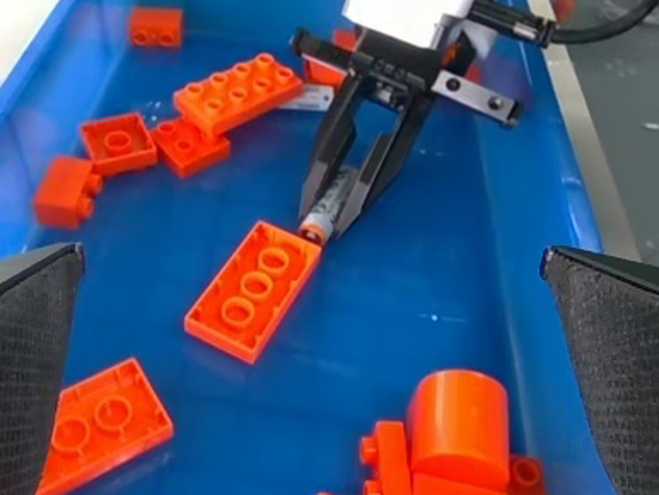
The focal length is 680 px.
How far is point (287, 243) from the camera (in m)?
0.273
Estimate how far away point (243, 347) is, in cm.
24.0
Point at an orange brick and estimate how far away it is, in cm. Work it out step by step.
Pixel: (243, 306)
Edge pixels: (222, 269), (285, 310)
Span in the image = √((285 - 222)² + (310 - 269)²) = 75 px
Actual span ≈ 3.0 cm
Distance = focal length × actual span / span in the image = 680 × 3.0 / 75 = 27.2 cm
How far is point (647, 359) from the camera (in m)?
0.077
